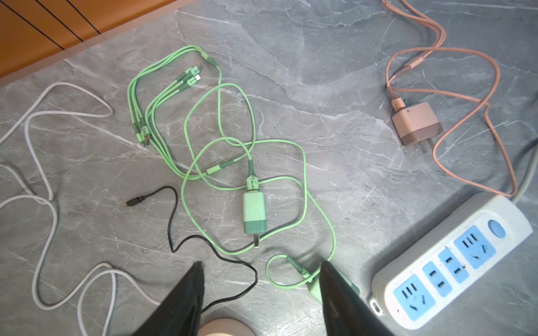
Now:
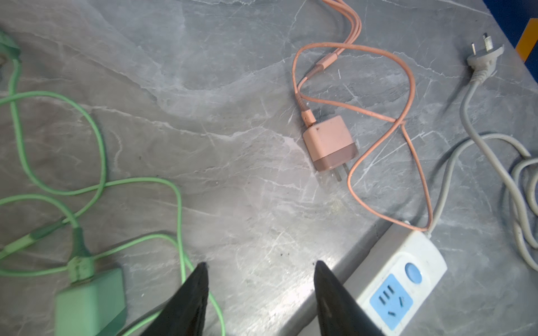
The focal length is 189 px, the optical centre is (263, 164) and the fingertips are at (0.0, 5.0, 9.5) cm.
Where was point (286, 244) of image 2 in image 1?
[377, 197]
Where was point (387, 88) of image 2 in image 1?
[469, 84]
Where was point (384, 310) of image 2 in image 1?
[468, 252]
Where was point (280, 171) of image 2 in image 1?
[373, 143]
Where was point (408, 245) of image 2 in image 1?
[492, 205]
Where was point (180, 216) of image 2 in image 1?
[306, 166]
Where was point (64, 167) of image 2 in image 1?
[231, 129]
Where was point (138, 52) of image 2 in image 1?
[274, 61]
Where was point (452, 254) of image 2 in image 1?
out of view
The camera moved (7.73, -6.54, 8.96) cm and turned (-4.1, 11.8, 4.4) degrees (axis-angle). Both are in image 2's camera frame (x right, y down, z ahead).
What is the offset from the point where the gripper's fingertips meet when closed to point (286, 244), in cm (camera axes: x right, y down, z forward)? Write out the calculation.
Same point in image 1: (377, 197)
Lens distortion: small
Corrected for the turn = (377, 197) rotated by (4.1, -11.8, -4.4) degrees = (330, 174)
Shift in y = 174 − 244 = -70 px
Pixels from centre = 174 − 164 = 10 px
Depth = (focal length × move down − pixels from centre × move ahead) ÷ shift = (189 × (-6.54) − 10 × 8.96) ÷ (-70) = (-1236.06 − 89.6) ÷ (-70) = -1325.66 ÷ (-70) = 18.9 cm
Right of the camera ≈ 2.3 cm
Down from the camera ≈ 7.5 cm
From the fingertips = (right, down, depth) − fingertips = (2.3, 7.5, 18.9) − (0.0, 5.0, 9.5) = (2.3, 2.5, 9.4) cm
Between the fingers? no
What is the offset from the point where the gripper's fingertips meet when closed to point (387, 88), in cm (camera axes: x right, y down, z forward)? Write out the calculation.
Same point in image 1: (469, 84)
Lens distortion: small
Corrected for the turn = (469, 84) rotated by (4.1, -11.8, -4.4) degrees = (398, 71)
Shift in y = 71 − 88 = -17 px
Pixels from centre = 71 − 164 = -93 px
Depth = (focal length × move down − pixels from centre × move ahead) ÷ shift = (189 × (-6.54) − (-93) × 8.96) ÷ (-17) = (-1236.06 − (-833.28)) ÷ (-17) = -402.78 ÷ (-17) = 23.7 cm
Right of the camera ≈ 15.6 cm
Down from the camera ≈ -8.9 cm
From the fingertips = (right, down, depth) − fingertips = (15.6, -8.9, 23.7) − (0.0, 5.0, 9.5) = (15.6, -13.9, 14.2) cm
Between the fingers? no
